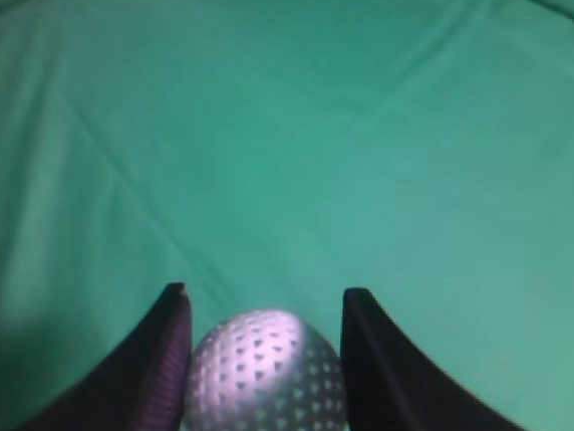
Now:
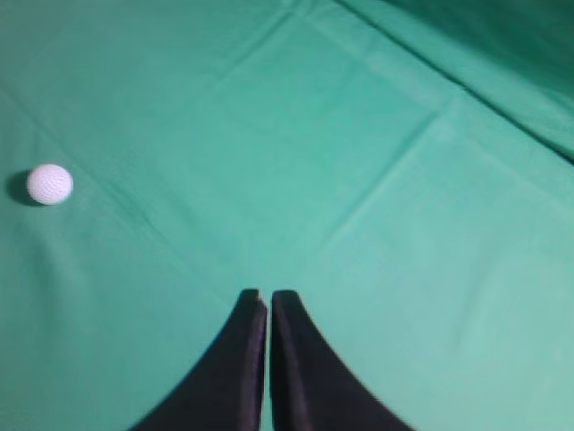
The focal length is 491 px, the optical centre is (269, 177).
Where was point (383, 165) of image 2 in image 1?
out of view
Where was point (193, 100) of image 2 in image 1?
[318, 140]
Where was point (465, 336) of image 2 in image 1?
out of view
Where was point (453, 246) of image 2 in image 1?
out of view
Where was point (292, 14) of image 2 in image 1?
[465, 21]
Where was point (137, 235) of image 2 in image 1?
hidden
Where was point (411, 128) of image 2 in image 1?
out of view
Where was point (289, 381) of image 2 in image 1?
on the gripper
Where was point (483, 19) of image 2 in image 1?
out of view
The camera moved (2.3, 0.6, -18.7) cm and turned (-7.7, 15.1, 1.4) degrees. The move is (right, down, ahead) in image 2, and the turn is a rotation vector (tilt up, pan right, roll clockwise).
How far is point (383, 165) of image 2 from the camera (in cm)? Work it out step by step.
Match in image 1: out of view, so can't triangulate
Estimated depth ≈ 55.1 cm
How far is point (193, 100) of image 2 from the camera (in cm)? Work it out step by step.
Match in image 1: (318, 140)
Lens distortion: small
Corrected for the turn = (318, 140) rotated by (7.7, -15.1, -1.4) degrees = (185, 72)
Disparity in y = 72 − 100 = -28 px
Pixels from centre = 72 − 177 = -105 px
Depth = (focal length × move down − pixels from centre × move ahead) / disparity = (491 × 0.6 − (-105) × (-18.7)) / (-28) = (294.6 − 1963.5) / (-28) = -1668.9 / (-28) = 59.6 cm
